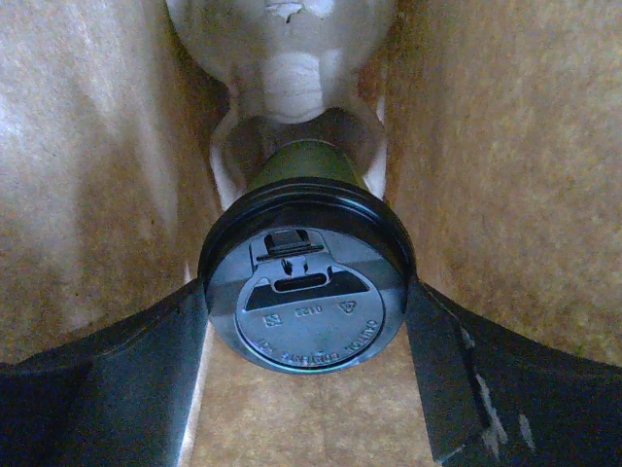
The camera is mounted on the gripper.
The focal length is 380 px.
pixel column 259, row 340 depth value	10.6 cm
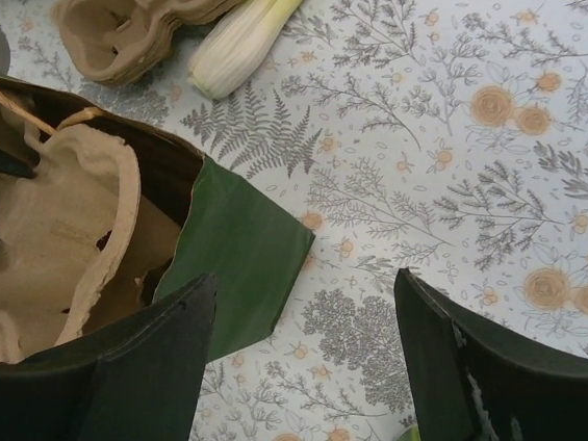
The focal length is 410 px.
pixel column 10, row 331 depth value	16.8 cm
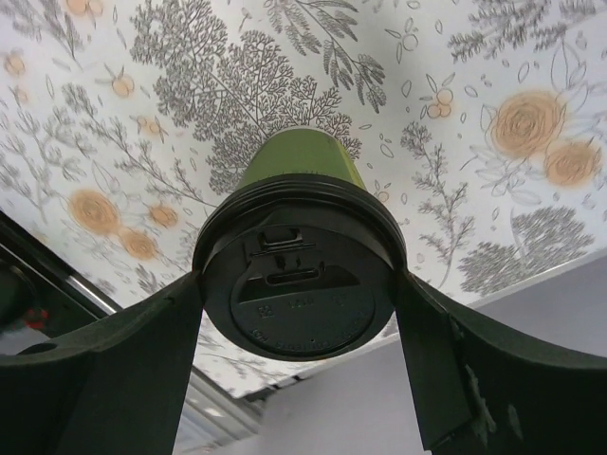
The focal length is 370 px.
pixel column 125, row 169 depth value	26.2 cm
